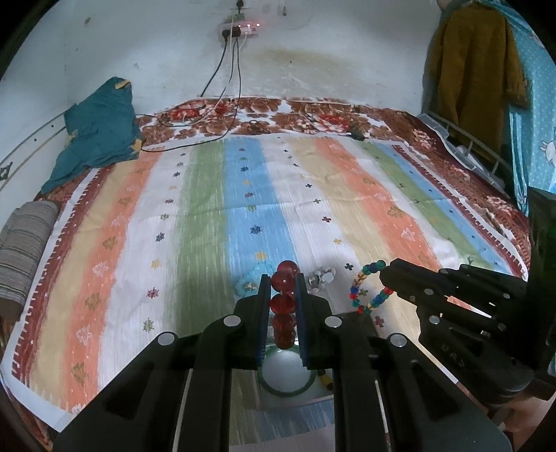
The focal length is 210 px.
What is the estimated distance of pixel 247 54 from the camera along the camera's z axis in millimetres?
728

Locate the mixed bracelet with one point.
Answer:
[368,289]

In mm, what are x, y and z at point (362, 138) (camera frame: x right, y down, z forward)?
(347, -388, 811)

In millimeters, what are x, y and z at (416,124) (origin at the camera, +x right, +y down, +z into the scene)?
(778, -608, 947)

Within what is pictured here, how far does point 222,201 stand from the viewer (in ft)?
1.483

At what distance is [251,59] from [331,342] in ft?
3.563

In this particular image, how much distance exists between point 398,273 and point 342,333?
0.100m

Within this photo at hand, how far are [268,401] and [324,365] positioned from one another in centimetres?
20.0

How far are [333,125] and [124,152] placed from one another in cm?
86.0

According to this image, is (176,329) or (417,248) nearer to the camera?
(176,329)

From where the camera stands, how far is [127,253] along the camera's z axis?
32.4 centimetres

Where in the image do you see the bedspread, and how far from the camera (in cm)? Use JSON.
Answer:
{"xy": [243, 195], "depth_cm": 47.3}

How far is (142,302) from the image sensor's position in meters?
0.263

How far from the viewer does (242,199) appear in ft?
1.515

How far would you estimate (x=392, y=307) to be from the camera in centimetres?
28.7

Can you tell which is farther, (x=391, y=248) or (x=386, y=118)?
(x=386, y=118)

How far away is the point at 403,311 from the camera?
0.924 ft

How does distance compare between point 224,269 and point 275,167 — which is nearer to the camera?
point 224,269

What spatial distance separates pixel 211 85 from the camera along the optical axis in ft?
2.631

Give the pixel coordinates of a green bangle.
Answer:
(288, 382)
